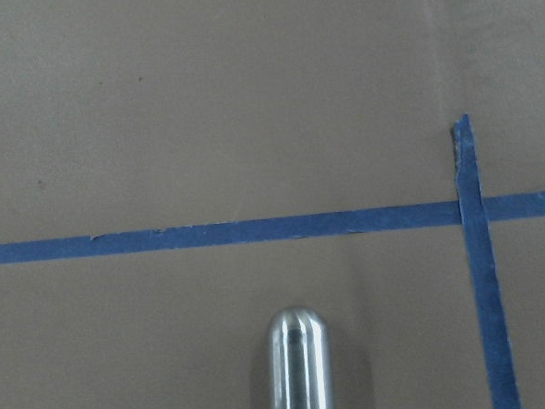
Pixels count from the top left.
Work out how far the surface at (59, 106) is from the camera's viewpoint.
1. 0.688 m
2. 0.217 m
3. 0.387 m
2
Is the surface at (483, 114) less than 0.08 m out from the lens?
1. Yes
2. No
2
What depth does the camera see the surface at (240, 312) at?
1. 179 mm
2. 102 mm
1
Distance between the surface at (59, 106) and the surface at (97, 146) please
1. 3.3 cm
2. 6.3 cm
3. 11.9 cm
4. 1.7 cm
1
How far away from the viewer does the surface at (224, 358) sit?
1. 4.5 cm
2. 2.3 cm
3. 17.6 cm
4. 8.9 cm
3
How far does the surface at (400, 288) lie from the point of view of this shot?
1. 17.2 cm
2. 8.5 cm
1
